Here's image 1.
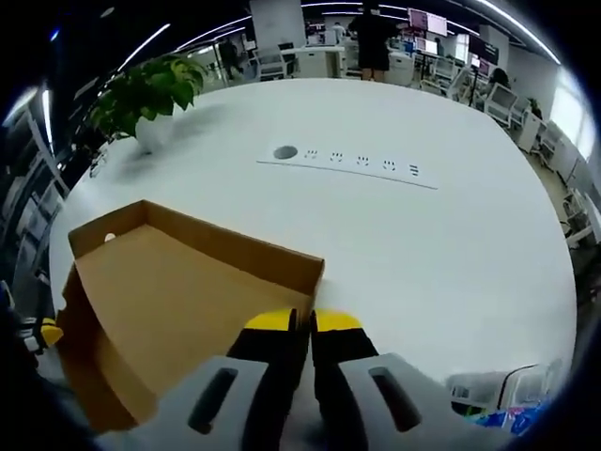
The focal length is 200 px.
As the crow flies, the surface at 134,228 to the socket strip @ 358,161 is 36.6 cm.
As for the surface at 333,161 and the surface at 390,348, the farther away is the surface at 333,161.
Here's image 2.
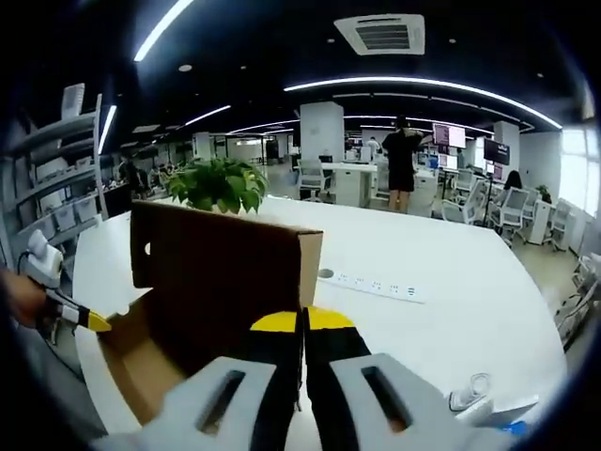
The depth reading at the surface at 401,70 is 261.1 cm.
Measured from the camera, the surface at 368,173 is 301.7 cm away.
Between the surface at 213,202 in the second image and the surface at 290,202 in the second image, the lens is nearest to the surface at 213,202 in the second image.
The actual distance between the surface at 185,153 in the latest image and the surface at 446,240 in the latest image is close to 668.8 cm.
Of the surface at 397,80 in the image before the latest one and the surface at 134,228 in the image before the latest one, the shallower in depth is the surface at 134,228 in the image before the latest one.
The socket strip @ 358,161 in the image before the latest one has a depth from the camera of 28.9 cm.
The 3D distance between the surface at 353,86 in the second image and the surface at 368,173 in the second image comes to 260.9 cm.
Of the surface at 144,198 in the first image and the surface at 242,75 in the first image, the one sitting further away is the surface at 242,75 in the first image.
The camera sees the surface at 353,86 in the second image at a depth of 381.4 cm.
